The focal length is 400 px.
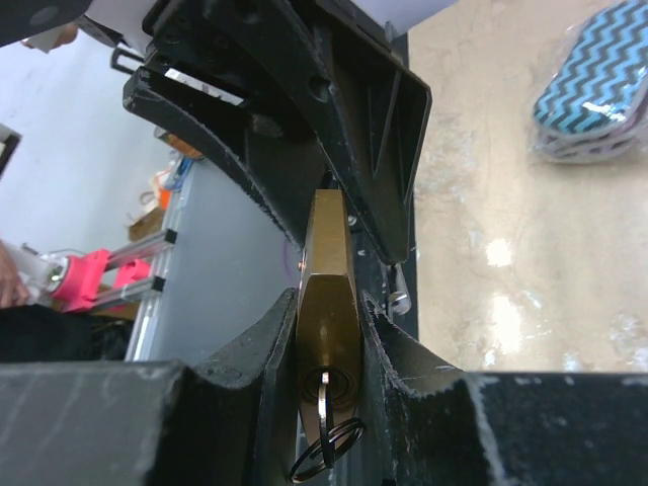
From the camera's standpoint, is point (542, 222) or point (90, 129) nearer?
point (542, 222)

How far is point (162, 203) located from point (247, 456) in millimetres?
2750

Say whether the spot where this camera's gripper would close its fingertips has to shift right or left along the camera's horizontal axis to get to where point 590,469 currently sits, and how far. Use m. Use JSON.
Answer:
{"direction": "right", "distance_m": 0.020}

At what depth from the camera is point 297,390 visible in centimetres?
10.2

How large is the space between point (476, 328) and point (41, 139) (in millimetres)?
2528

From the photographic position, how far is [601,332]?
330 millimetres

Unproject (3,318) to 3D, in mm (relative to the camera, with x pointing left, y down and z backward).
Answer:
(687, 145, -823)

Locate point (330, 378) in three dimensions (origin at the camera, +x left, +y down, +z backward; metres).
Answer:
(0.000, 0.032, -0.099)

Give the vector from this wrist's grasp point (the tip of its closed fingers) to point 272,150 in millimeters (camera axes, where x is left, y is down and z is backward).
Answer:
(27, -65, -43)

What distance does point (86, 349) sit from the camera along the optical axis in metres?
0.911

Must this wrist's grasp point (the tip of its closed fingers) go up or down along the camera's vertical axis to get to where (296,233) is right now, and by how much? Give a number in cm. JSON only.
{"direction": "up", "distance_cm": 2.5}

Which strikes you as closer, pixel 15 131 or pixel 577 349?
pixel 577 349

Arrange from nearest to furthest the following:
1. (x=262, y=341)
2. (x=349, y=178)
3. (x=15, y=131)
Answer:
(x=262, y=341) < (x=349, y=178) < (x=15, y=131)

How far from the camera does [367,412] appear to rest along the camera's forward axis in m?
0.105

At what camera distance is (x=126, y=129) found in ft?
8.132

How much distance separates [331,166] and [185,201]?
0.806 m

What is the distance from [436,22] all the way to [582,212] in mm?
403

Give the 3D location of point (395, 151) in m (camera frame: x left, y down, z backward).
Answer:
(-0.028, -0.044, -0.179)

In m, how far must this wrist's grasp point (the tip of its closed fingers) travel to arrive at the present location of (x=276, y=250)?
0.483

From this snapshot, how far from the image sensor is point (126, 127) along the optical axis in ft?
8.135

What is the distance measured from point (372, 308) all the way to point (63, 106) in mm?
2733

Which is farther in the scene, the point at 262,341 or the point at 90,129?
the point at 90,129

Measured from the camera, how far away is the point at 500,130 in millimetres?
467

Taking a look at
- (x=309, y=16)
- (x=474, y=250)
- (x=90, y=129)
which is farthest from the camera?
(x=90, y=129)

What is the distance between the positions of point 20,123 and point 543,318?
2604 mm

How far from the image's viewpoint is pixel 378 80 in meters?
0.166

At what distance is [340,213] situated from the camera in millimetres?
113
